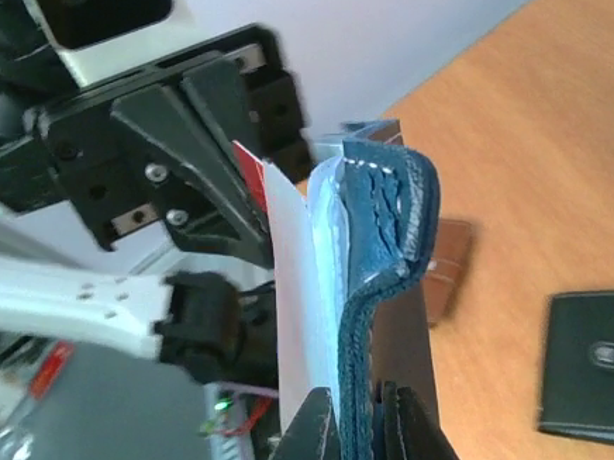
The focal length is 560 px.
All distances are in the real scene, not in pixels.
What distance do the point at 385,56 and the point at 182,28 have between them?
22.11 inches

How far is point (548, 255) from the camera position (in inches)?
18.21

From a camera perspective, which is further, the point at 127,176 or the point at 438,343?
the point at 438,343

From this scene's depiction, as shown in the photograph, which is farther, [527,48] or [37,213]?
[37,213]

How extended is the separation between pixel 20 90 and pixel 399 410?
0.268m

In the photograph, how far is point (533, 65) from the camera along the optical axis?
58.5 centimetres

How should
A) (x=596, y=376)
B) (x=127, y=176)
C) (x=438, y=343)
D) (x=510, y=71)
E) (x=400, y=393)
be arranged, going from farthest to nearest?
(x=510, y=71), (x=438, y=343), (x=596, y=376), (x=127, y=176), (x=400, y=393)

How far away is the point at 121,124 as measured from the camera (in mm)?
192

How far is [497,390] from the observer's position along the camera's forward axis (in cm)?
43.3

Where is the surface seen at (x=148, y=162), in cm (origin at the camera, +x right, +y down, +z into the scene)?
(-5.5, -2.4, 19.9)

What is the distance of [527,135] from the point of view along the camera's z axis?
0.542m

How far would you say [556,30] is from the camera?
589 millimetres

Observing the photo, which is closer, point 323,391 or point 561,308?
point 323,391

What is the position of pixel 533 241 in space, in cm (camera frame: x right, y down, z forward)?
(20.2, 1.0, 47.9)

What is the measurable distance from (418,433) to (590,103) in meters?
0.535

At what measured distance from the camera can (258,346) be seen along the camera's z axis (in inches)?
21.80

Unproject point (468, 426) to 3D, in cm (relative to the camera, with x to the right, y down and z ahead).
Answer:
(12.9, 15.8, 43.4)

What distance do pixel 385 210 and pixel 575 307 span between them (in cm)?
38.6

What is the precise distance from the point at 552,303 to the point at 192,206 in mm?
322

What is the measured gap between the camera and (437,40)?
0.732m

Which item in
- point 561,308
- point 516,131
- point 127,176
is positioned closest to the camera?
point 127,176

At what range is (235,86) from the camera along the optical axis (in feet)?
0.649

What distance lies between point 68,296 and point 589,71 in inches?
20.96
